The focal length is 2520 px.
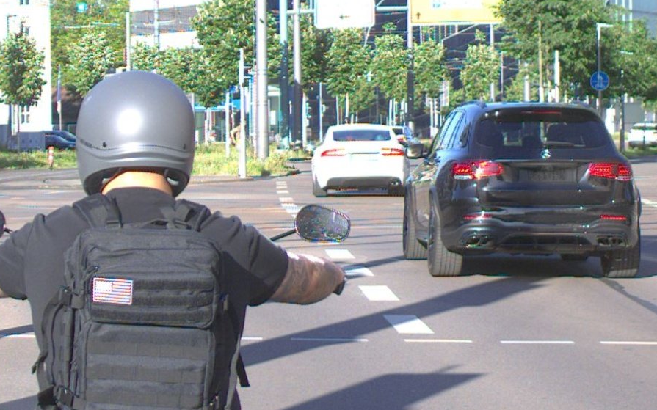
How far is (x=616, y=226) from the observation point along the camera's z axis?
72.5ft

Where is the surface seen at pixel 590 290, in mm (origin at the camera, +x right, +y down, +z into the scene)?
(2265, 739, 21881)

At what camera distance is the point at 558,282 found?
22807 millimetres

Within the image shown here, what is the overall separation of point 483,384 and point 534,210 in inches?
298

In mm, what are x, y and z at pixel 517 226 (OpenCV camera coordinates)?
(1652, 181, 22039)

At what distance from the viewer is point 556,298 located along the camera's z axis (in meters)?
21.1

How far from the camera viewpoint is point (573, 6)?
74664mm

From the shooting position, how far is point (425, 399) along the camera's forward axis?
45.0 ft

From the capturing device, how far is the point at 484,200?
72.3 ft

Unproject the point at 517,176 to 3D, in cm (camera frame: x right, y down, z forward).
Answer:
(165, -25, 2206)

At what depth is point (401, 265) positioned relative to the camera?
83.0ft

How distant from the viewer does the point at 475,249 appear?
73.8 feet

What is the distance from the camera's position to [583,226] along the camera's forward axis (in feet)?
72.6
